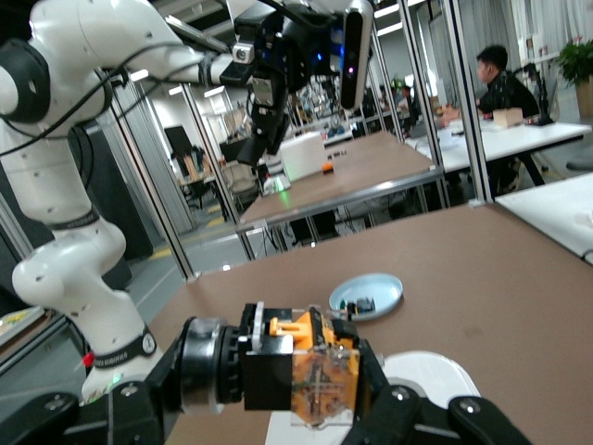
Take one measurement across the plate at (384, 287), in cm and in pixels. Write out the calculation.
Real size: about 17.6 cm
Edge pixels: (330, 304), (402, 290)
Size in the image = sqrt((402 - 330)^2 + (304 - 290)^2) = 73 px
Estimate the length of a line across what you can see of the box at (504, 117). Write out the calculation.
Real size: about 17.7 cm
Edge pixels: (494, 119), (522, 115)
Size in the image = sqrt((522 - 494)^2 + (119 - 115)^2) = 28 px
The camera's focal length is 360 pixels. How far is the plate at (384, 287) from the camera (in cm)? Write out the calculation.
Distance from the camera = focal length * real size / size in the image = 360 * 17.6 / 73 = 86.8 cm
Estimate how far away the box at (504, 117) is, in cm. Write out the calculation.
Distance from the camera = focal length * real size / size in the image = 360 * 17.7 / 28 = 227.6 cm
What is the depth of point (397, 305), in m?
0.827
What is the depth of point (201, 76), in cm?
49.1
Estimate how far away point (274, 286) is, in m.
1.130
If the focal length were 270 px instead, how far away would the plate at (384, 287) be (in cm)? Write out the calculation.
Distance from the camera = focal length * real size / size in the image = 270 * 17.6 / 73 = 65.1 cm
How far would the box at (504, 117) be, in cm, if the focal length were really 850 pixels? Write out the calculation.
Distance from the camera = focal length * real size / size in the image = 850 * 17.7 / 28 = 537.3 cm
